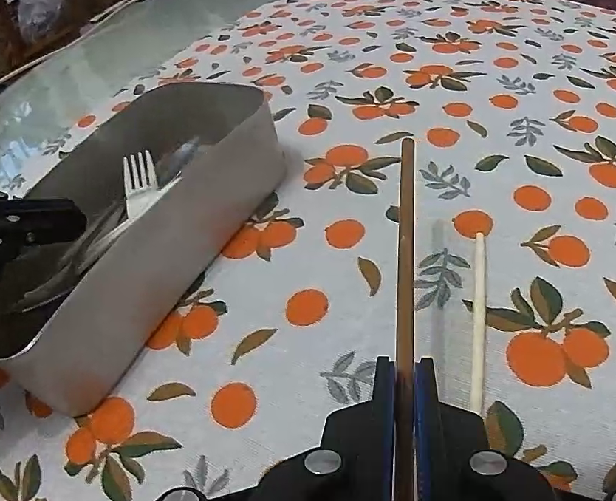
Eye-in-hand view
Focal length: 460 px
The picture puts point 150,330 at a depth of 21.9 cm.
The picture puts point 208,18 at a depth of 62.9 cm.
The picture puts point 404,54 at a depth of 38.6 cm.
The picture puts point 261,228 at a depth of 25.7 cm.
